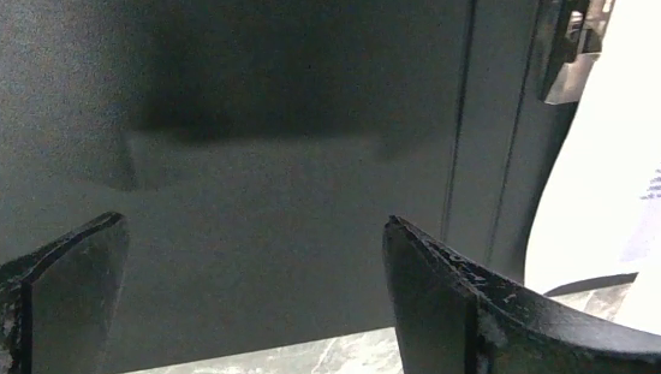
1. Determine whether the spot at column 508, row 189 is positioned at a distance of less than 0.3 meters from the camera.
Yes
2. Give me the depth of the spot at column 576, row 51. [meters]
Around 0.152 meters
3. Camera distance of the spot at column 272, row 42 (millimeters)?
Around 137 millimeters
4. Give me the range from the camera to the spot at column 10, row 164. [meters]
Around 0.143 meters
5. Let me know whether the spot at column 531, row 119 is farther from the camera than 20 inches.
No
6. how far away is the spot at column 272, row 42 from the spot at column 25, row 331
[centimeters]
Around 9.0 centimeters
